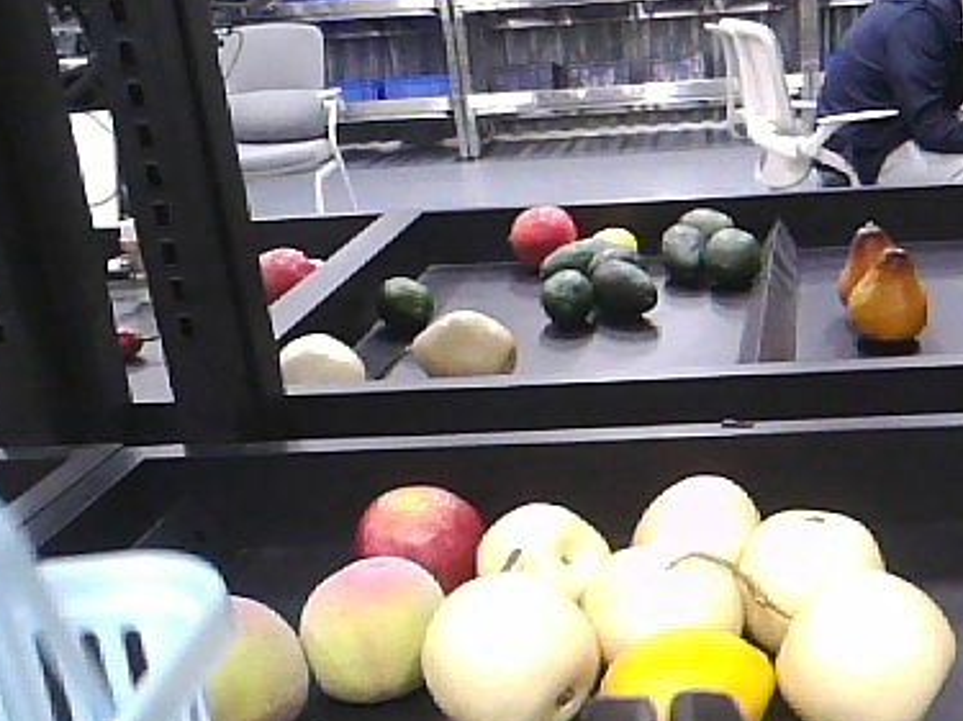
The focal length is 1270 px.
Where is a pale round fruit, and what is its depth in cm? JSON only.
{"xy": [866, 658], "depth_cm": 57.4}
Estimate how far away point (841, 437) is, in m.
0.810
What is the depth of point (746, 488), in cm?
82.8
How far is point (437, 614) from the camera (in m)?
0.623
